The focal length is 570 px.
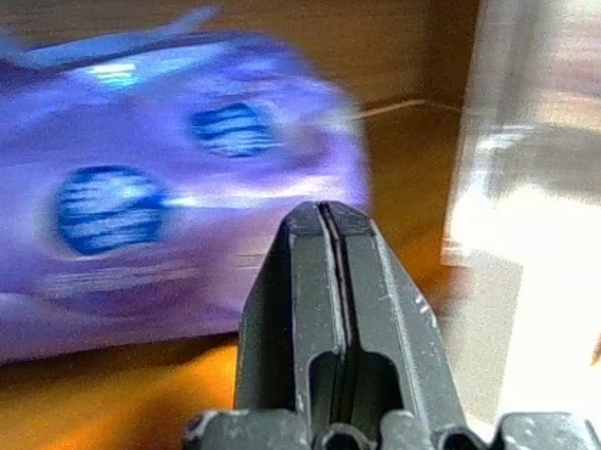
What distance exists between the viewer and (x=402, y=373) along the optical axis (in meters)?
0.068

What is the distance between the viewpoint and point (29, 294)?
12.2 cm

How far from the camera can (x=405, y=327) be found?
0.074 metres

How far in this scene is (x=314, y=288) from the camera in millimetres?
78

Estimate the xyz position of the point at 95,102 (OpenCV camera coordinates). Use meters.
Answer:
(-0.048, -0.029, 0.130)

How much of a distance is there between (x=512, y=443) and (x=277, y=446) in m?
0.025

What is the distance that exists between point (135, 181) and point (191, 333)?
0.043 meters

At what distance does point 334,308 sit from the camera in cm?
7.5

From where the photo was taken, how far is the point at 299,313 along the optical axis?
0.074 m

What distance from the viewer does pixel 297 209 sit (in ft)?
0.319

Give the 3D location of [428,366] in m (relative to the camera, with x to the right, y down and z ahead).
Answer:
(0.016, 0.017, 0.070)

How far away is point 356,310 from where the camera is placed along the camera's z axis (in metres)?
0.075

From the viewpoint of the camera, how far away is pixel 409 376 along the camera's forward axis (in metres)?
0.068

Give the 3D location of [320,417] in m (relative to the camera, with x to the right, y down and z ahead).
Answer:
(0.002, 0.025, 0.073)
